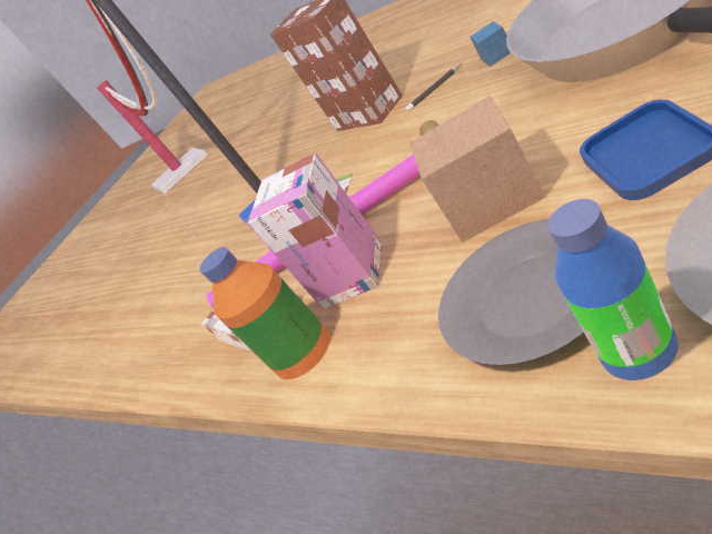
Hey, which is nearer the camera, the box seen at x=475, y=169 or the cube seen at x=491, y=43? the box
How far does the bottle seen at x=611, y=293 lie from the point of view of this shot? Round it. 14 in
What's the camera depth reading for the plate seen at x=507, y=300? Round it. 20 in
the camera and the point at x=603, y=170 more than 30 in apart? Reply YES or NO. NO
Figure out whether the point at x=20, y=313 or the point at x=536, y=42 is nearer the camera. the point at x=536, y=42
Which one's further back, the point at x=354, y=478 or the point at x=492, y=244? the point at x=354, y=478
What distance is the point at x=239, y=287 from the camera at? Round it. 22 in
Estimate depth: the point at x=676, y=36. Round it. 25 in
